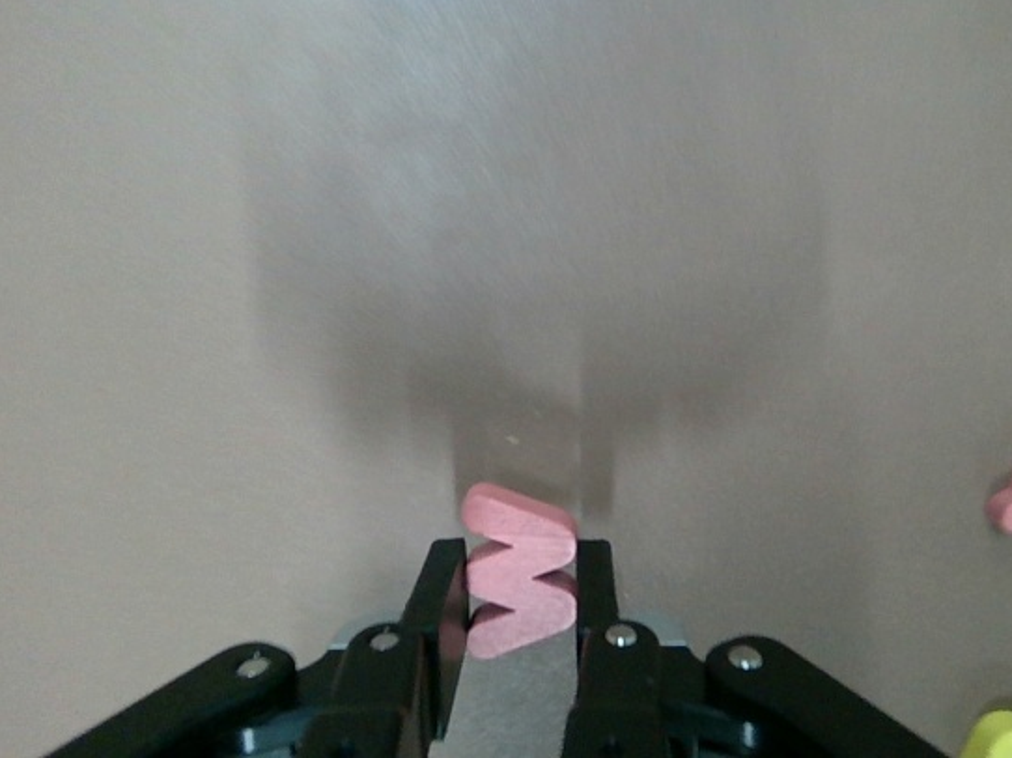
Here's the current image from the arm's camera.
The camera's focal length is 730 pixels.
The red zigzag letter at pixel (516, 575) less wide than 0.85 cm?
no
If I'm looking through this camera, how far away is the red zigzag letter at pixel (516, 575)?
about 147 mm
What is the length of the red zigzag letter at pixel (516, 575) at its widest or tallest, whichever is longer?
about 31 mm
